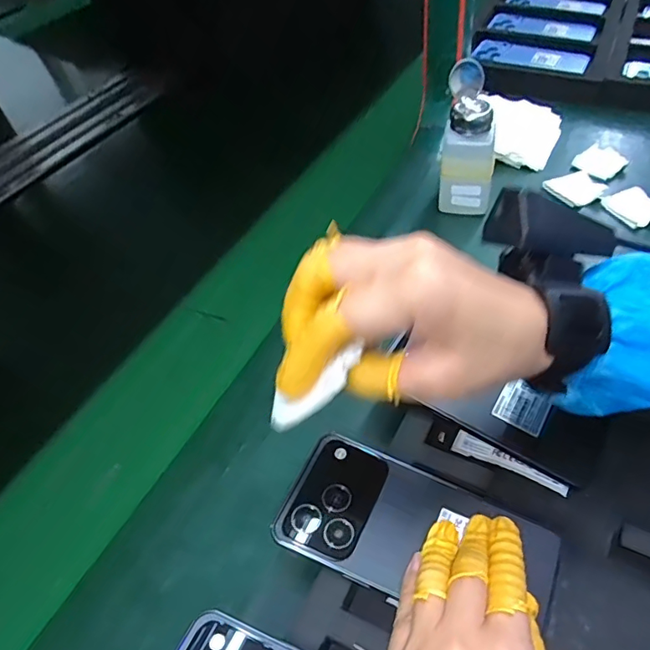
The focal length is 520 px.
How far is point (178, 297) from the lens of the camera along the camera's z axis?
1460mm

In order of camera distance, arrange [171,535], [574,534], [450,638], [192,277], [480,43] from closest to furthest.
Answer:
[450,638], [574,534], [171,535], [480,43], [192,277]

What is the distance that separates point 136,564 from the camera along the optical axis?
0.34 metres

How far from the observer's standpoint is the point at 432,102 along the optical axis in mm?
628

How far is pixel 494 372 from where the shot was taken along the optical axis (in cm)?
22.9

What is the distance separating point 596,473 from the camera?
1.035 ft

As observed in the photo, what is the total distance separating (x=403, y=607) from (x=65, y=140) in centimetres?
73.0

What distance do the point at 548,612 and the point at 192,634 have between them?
19.5 cm

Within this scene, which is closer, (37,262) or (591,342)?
(591,342)

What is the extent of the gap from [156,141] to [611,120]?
0.96 m

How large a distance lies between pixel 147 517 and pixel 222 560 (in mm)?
69

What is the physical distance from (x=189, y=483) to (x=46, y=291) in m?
1.15

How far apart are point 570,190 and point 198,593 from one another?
51.4cm

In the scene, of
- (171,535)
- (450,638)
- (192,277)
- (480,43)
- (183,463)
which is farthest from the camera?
(192,277)

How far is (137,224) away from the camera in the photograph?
53.82 inches

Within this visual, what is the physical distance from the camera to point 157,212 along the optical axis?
1.37m

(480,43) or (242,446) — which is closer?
(242,446)

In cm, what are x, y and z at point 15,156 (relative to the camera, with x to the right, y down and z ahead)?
(-38.1, -20.4, 75.0)

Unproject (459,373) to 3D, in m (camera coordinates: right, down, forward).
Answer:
(0.061, 0.022, 0.226)

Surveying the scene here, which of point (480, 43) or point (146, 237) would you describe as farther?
point (146, 237)

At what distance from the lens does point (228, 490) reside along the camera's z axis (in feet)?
1.19

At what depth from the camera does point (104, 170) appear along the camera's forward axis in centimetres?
129.2

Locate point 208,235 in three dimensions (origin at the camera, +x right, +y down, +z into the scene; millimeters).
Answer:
(-285, -218, 1426)
